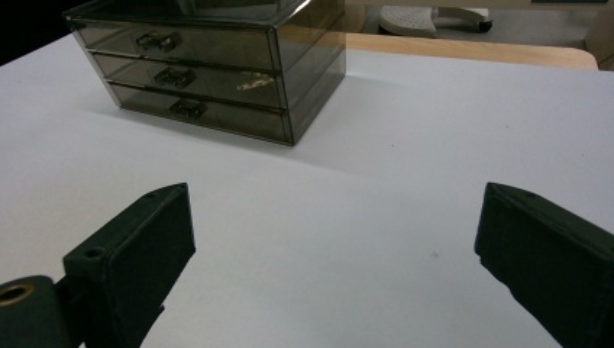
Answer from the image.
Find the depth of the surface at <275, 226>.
0.219m.
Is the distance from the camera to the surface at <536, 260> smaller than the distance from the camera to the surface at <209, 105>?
Yes.
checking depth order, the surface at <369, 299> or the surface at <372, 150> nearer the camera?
The surface at <369, 299>.
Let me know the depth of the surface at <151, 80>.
0.302m.
